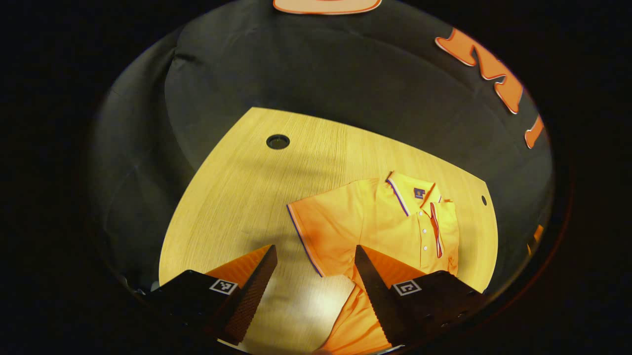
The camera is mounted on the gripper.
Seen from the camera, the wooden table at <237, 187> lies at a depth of 265 millimetres.
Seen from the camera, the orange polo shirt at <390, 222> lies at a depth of 276 millimetres.
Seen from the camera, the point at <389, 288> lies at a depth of 67 millimetres.
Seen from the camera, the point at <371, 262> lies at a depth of 108 millimetres.
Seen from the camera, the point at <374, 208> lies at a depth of 290 millimetres.
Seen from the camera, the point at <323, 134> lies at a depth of 392 millimetres.
